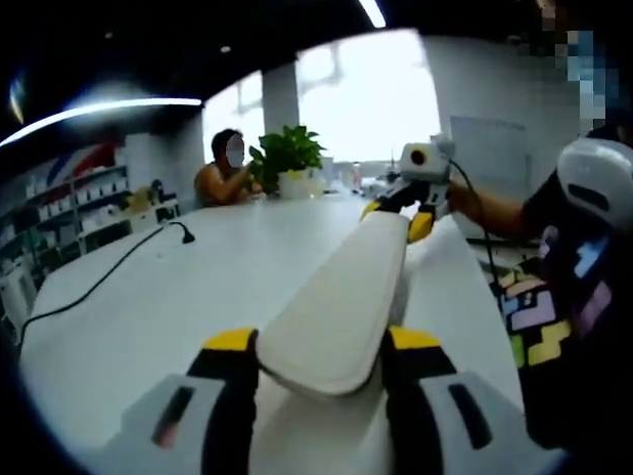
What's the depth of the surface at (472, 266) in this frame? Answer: 23.1 cm
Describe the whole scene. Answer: Two grippers with yellow and black jaws hold a long, pale object between them above a white table, and a person on the right is using the far one. A black cable lies on the left of the table, and another person sits at the far end near a leafy potted plant. Behind them are bright windows, and there are shelves full of items on the left.
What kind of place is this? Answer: It looks like an office or workshop room with a large white table.
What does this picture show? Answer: A gripper with yellow-tipped jaws holds one end of a long, pale, flat object over a white table, while another gripper holds the far end.
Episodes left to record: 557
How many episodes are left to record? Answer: There are 557 episodes left to record.
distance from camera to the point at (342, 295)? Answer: 12.6 cm
